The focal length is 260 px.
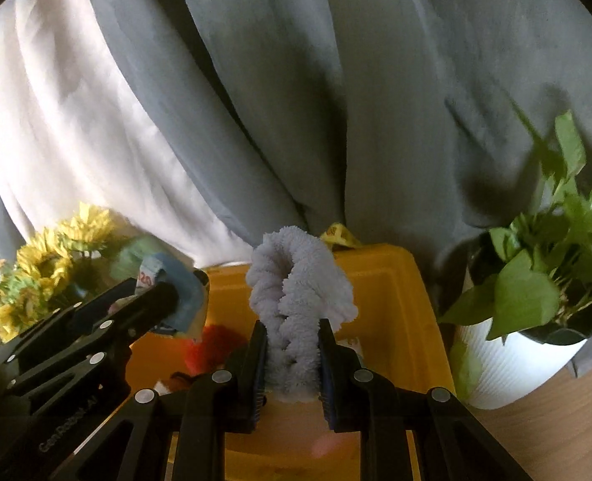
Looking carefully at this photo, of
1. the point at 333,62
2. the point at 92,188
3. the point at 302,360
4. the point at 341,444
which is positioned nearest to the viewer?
the point at 302,360

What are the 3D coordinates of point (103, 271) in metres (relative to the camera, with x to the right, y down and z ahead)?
(-0.272, 0.039, 0.290)

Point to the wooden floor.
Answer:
(547, 431)

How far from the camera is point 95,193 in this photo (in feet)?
0.93

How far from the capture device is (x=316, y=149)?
24.5cm

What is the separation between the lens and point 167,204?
1.043 ft

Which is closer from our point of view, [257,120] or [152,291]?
[152,291]

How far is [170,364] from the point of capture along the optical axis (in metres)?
0.26

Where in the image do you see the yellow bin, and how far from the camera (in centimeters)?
(396, 302), 20.3 centimeters

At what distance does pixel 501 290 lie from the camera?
92 mm

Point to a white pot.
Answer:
(516, 370)

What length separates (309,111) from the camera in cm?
22.5

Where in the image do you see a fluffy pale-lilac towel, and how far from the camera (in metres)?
(298, 302), 0.099 metres

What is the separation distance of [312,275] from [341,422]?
0.06 metres

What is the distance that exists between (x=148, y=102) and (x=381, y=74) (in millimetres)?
221

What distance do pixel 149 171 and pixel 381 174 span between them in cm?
29.0

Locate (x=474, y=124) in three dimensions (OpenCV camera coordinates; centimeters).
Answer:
(19.0, -12.7, 20.6)

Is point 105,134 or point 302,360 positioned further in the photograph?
point 105,134

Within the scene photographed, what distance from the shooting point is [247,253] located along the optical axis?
396 millimetres

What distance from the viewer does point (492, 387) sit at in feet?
0.49
